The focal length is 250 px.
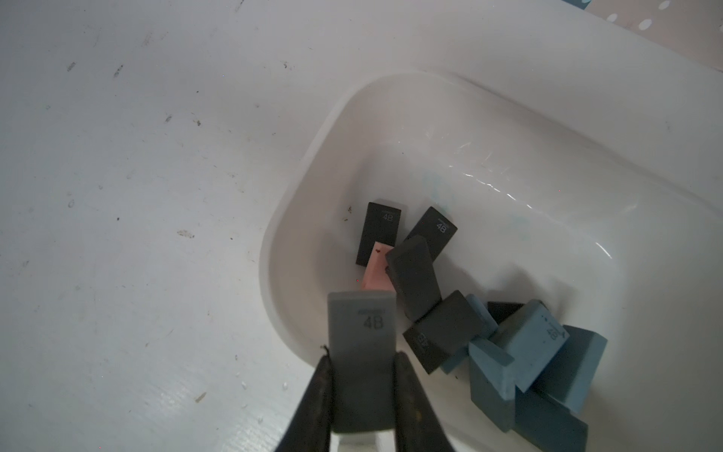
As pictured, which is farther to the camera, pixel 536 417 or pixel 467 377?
pixel 467 377

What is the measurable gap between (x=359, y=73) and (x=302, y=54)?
0.05 metres

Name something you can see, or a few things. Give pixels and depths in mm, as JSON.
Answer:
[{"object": "white storage box", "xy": [281, 235], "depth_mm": 132}, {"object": "grey eraser", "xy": [362, 325], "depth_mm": 90}]

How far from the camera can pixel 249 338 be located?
180 millimetres

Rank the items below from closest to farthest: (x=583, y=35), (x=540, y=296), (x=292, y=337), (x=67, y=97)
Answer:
(x=292, y=337) < (x=540, y=296) < (x=67, y=97) < (x=583, y=35)

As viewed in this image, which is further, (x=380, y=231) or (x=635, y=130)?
(x=635, y=130)

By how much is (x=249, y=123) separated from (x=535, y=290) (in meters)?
0.25

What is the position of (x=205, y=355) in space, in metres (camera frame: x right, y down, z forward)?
(-0.108, 0.088, 0.177)

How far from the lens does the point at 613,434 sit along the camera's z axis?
15.5 centimetres

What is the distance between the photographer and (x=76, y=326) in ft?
0.59

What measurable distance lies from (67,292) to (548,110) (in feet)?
1.31

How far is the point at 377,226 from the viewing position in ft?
0.60

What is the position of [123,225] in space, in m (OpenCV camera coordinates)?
(-0.180, 0.003, 0.193)

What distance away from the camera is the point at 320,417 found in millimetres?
67

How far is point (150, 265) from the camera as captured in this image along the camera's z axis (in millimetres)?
188

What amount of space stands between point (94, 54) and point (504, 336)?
383mm

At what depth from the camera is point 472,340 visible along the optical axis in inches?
6.10

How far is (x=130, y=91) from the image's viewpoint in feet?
0.70
